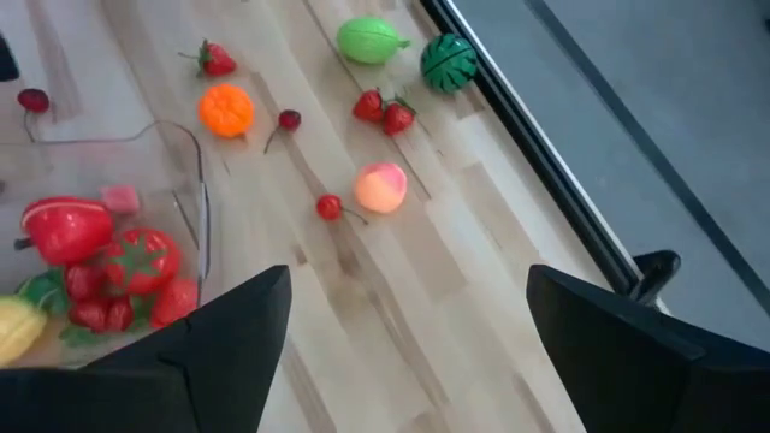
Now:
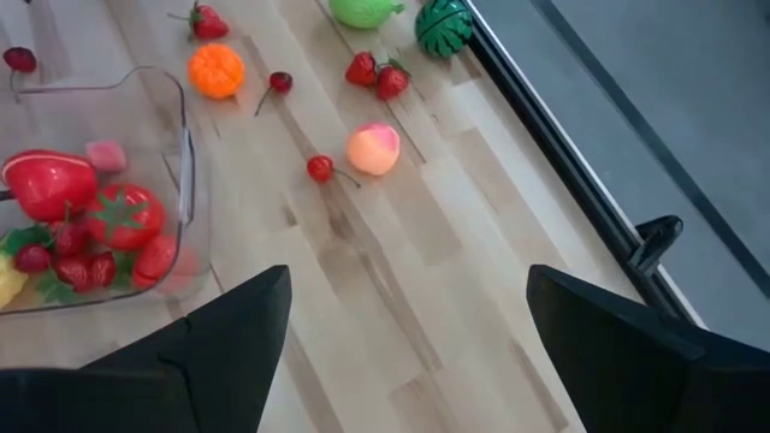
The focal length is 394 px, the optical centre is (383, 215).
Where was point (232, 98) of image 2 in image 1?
[242, 136]
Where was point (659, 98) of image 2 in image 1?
[656, 104]
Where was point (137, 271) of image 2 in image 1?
[154, 315]
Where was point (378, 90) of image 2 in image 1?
[385, 126]
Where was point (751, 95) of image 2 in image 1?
[745, 102]
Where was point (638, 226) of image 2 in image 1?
[636, 258]
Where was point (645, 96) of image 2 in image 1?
[642, 103]
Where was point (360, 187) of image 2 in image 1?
[367, 224]
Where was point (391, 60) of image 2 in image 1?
[398, 98]
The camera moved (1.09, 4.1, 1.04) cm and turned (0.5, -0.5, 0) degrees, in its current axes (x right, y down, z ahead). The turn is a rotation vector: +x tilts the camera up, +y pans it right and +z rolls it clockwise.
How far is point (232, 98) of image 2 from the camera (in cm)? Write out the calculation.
In image 1: (242, 136)
Lens distortion: small
Corrected for the turn = (242, 136) rotated by (-0.5, 0.5, 0) degrees = (246, 140)
Shift in y = 140 - 98 = 42 px
Pixels from centre = 140 - 215 = -75 px
Depth = (focal length * move down - pixels from centre * move ahead) / shift = (394 * 4.1 - (-75) * 1.04) / 42 = (1615.4 - (-78)) / 42 = 1693.4 / 42 = 40.3 cm
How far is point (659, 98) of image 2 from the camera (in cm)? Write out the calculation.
In image 1: (656, 104)
Lens distortion: small
Corrected for the turn = (656, 104) rotated by (-0.5, 0.5, 0) degrees = (660, 107)
Shift in y = 107 - 98 = 9 px, too small to triangulate
Depth: about 170.2 cm
